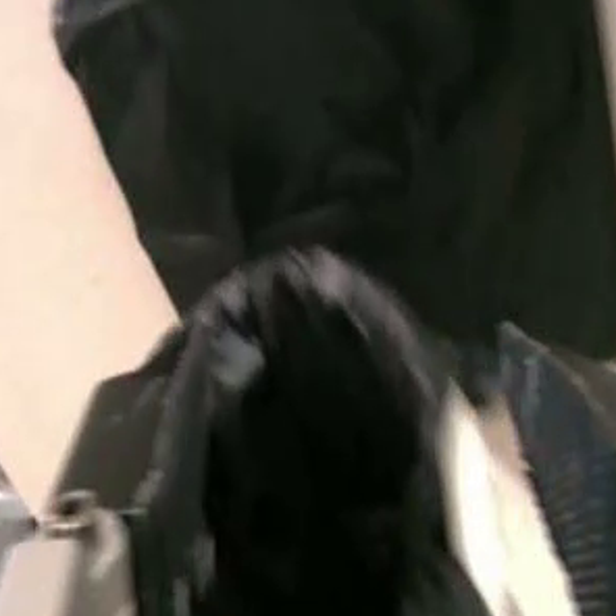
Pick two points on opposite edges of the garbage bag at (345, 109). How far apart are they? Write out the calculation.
Physical size ≈ 30.7 cm
Edges: (90, 109), (606, 109)
Size in pixels = 606 − 90 = 516 px
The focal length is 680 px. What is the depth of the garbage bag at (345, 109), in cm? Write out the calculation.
Depth = focal length × physical size ÷ size in pixels = 680 × 30.7 ÷ 516 = 40.5 cm
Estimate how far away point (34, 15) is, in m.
0.466
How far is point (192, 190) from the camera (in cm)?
44.3
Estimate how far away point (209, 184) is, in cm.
43.6
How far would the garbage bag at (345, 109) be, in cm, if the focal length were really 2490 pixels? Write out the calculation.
Depth = focal length × physical size ÷ size in pixels = 2490 × 30.7 ÷ 516 = 148.1 cm
